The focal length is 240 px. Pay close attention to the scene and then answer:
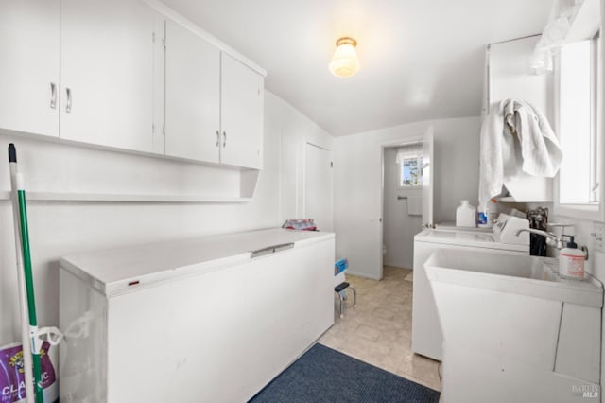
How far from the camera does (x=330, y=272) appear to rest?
2.20 metres

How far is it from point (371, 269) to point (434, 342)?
1880 millimetres

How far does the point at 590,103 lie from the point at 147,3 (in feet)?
8.03

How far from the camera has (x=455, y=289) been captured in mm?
1118

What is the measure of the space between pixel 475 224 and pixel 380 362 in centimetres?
164

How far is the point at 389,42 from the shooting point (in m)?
1.74

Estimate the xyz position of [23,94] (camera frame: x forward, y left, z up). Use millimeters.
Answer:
(1023, 1196, 459)

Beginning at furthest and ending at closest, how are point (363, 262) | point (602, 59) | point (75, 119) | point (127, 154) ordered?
point (363, 262), point (127, 154), point (75, 119), point (602, 59)

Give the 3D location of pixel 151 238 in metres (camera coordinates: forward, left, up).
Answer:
(1.63, 1.03, -0.25)

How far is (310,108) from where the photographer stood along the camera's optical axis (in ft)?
9.90

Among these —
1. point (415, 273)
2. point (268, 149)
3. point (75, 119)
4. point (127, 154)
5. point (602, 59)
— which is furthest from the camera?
point (268, 149)

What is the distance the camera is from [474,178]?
3.15 m

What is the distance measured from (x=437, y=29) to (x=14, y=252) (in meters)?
2.75

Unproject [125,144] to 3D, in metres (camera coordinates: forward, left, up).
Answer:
(1.34, 1.00, 0.32)

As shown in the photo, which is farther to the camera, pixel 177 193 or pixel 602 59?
pixel 177 193

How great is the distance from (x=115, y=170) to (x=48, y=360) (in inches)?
42.0

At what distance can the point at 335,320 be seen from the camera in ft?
7.86

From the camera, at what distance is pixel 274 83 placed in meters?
2.46

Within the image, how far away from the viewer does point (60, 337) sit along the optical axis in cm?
111

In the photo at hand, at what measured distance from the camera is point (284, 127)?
9.37 feet

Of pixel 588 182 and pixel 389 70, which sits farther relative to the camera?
pixel 389 70

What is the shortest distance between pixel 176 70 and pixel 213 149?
0.54m

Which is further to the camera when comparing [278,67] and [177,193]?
[278,67]
